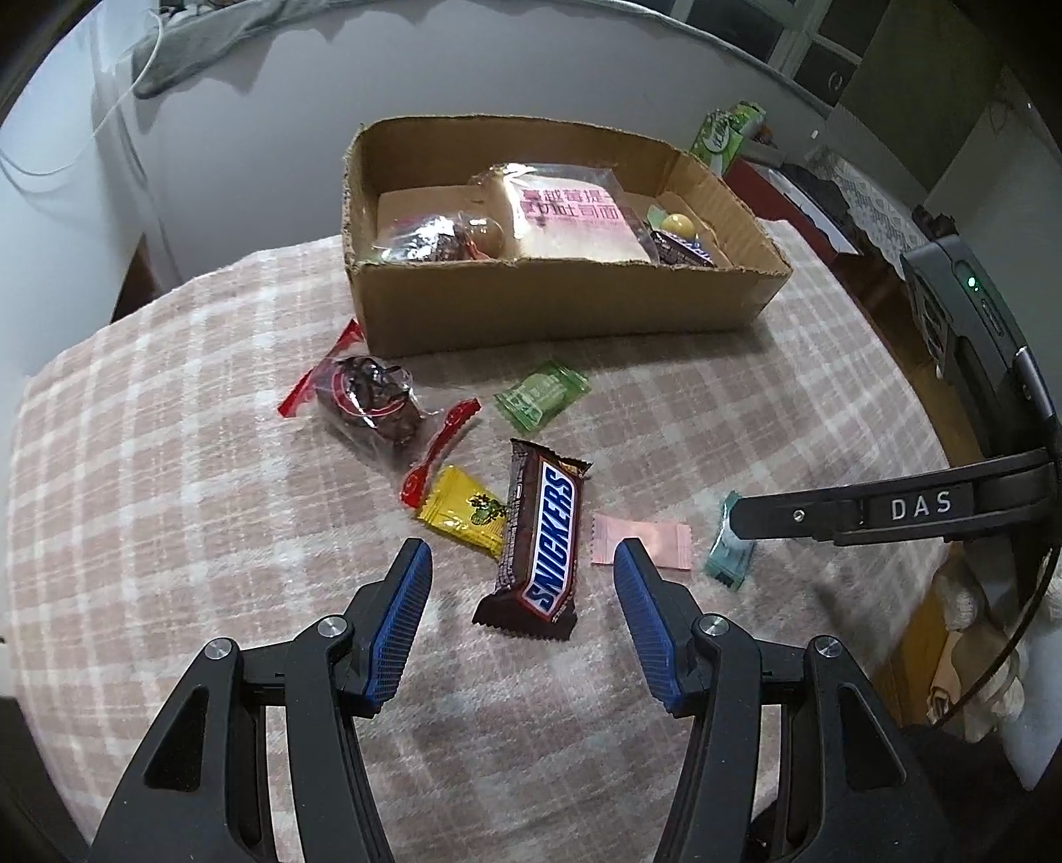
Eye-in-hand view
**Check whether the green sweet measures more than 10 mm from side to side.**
Yes.

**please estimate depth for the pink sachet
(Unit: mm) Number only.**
175

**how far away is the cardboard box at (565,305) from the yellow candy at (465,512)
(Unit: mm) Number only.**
106

